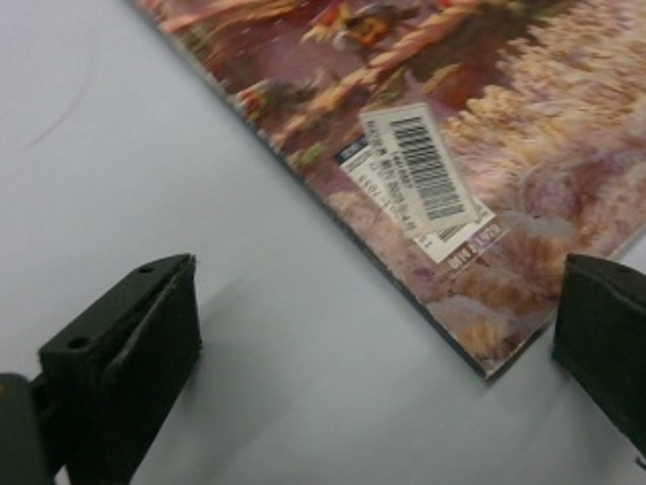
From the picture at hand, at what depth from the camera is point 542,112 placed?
124mm

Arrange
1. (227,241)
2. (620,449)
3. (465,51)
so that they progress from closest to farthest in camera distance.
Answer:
(620,449) → (227,241) → (465,51)

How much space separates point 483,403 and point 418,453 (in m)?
0.018

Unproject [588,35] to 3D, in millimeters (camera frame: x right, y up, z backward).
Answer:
(87, 68, -139)

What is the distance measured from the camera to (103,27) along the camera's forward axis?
0.516 ft

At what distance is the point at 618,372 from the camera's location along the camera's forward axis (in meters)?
0.069

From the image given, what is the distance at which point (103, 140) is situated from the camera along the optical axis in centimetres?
13.4

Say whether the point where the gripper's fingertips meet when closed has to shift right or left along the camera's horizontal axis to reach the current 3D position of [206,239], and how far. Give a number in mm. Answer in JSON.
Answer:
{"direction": "left", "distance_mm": 45}

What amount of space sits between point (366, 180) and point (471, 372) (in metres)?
0.054

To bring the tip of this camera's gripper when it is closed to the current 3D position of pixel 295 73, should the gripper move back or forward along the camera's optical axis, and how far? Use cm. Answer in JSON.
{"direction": "forward", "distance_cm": 2.1}

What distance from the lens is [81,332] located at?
0.064 m

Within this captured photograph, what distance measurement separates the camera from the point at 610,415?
0.071 metres

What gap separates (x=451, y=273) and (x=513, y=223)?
2.2 cm

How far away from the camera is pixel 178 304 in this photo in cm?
7.9

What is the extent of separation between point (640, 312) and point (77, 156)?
5.61 inches

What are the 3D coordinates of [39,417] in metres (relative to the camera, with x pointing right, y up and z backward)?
(-0.036, -0.022, -0.057)

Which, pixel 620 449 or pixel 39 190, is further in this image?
pixel 39 190

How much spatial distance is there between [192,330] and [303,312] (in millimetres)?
30

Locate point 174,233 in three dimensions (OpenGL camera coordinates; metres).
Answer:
(-0.039, 0.002, -0.118)

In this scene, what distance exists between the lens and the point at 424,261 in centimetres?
10.5

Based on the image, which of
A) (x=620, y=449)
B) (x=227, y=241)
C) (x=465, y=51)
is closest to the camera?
(x=620, y=449)

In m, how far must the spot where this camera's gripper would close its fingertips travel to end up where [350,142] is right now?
0.037

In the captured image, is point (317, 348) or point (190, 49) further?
point (190, 49)

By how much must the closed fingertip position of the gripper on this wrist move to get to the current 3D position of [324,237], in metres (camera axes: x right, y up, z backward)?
(-0.014, 0.009, -0.003)

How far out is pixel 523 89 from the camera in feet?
0.420

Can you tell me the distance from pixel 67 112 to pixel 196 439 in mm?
108
